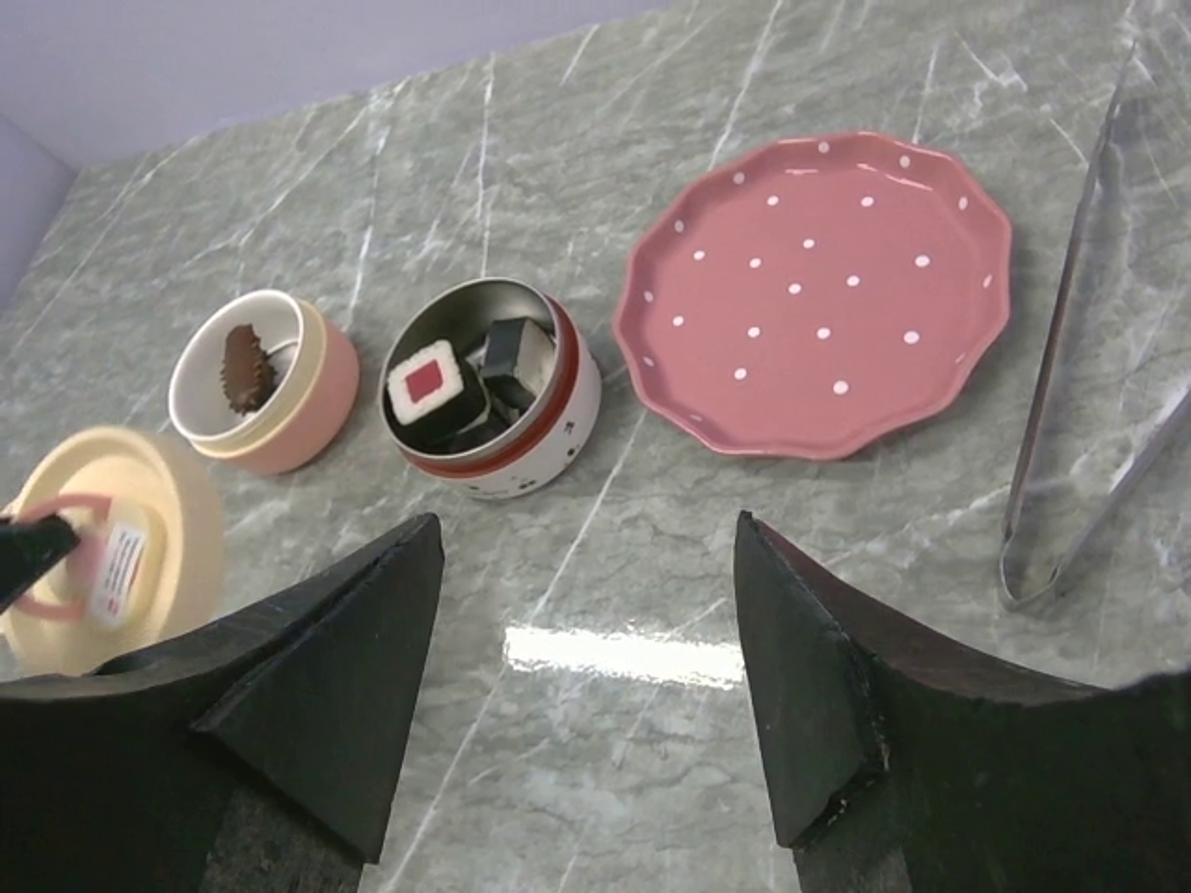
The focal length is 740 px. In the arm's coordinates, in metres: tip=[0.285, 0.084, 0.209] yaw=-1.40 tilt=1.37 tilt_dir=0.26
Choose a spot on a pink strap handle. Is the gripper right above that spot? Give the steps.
Pink strap handle: pixel (84, 559)
Going straight down, the gripper lands at: (782, 683)
Gap right in the image ≈ -0.262 m
Gap up in the image ≈ 0.043 m
Image right, in the arm's axes = (cos(yaw), sin(yaw)) = (cos(-1.40), sin(-1.40)) = (0.170, -0.985)
Image up, in the arm's axes = (-sin(yaw), cos(yaw)) = (0.985, 0.170)
Move = gap right × image right + gap up × image up = -0.262 × (0.170, -0.985) + 0.043 × (0.985, 0.170) = (-0.002, 0.265) m
Goal = tip + move = (0.285, 0.084) + (-0.002, 0.265) = (0.283, 0.349) m
Distance to move = √((-0.002)² + 0.265²) = 0.265 m
Lined up (within 0.02 m)? 0.265 ≥ 0.02, so no
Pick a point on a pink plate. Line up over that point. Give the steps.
Pink plate: pixel (816, 296)
Going straight down, the gripper lands at: (782, 683)
Gap right in the image ≈ 0.039 m
Gap up in the image ≈ 0.188 m
Image right, in the arm's axes = (cos(yaw), sin(yaw)) = (cos(-1.40), sin(-1.40)) = (0.170, -0.985)
Image up, in the arm's axes = (-sin(yaw), cos(yaw)) = (0.985, 0.170)
Move = gap right × image right + gap up × image up = 0.039 × (0.170, -0.985) + 0.188 × (0.985, 0.170) = (0.192, -0.006) m
Goal = tip + move = (0.285, 0.084) + (0.192, -0.006) = (0.477, 0.078) m
Distance to move = √(0.192² + (-0.006)²) = 0.192 m
Lined up already (within 0.02 m)? 0.192 ≥ 0.02, so no
